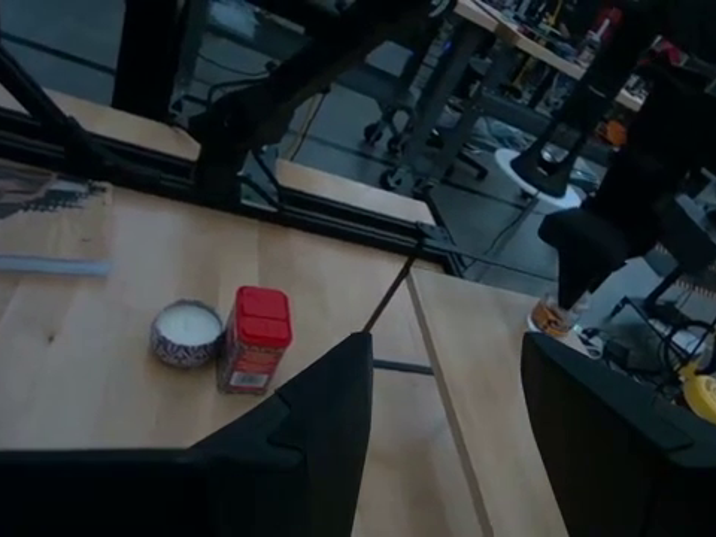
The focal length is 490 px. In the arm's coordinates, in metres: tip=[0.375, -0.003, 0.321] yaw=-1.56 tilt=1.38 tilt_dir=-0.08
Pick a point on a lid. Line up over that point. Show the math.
Lid: pixel (264, 303)
Going straight down, the gripper lands: below the image
Offset right in the image ≈ -0.042 m
Offset up in the image ≈ 0.266 m
Image right, in the arm's axes = (cos(yaw), sin(yaw)) = (cos(-1.56), sin(-1.56)) = (0.011, -1.000)
Image up, in the arm's axes = (-sin(yaw), cos(yaw)) = (1.000, 0.011)
Move = offset right × image right + offset up × image up = -0.042 × (0.011, -1.000) + 0.266 × (1.000, 0.011) = (0.266, 0.045) m
Goal = tip + move = (0.375, -0.003) + (0.266, 0.045) = (0.641, 0.042) m
Distance to move = √(0.266² + 0.045²) = 0.270 m
Already lined up (within 0.02 m)? 0.270 ≥ 0.02, so no
